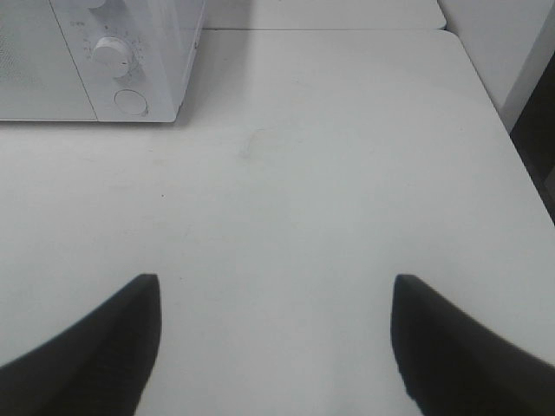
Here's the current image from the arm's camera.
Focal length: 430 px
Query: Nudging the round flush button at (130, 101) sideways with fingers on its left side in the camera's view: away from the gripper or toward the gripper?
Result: Toward the gripper.
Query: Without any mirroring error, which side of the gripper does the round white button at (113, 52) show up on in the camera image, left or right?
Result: Left.
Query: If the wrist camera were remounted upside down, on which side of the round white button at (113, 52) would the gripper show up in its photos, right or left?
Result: Left.
